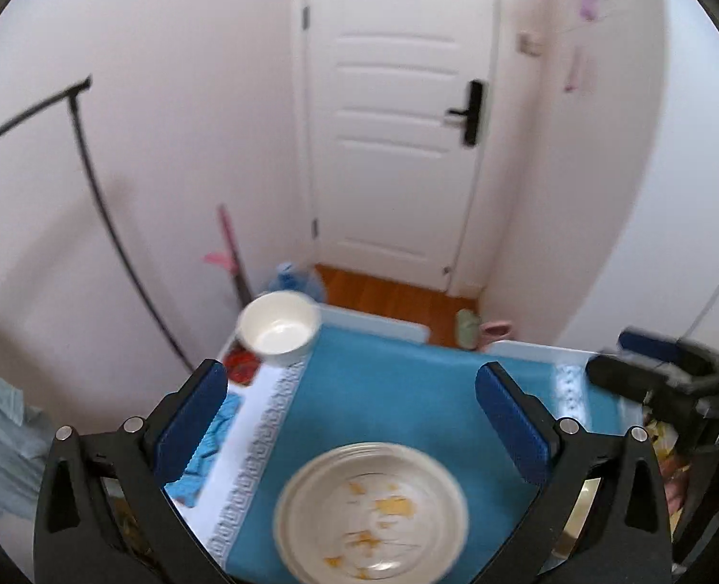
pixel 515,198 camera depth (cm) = 105.9
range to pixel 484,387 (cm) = 10.0
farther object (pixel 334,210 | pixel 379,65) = pixel 334,210
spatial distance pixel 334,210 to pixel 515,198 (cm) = 85.7
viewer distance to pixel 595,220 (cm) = 41.5
